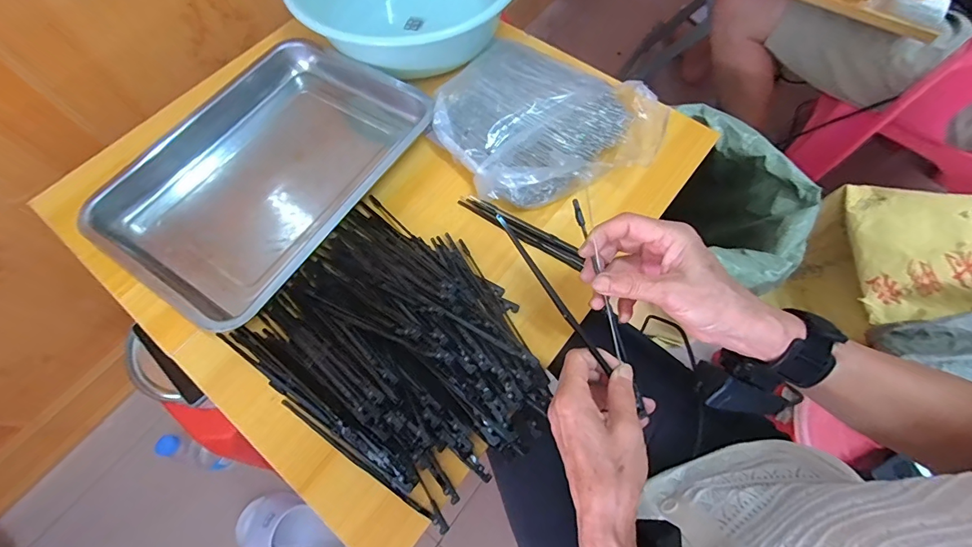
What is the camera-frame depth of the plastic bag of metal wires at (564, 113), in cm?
51.0
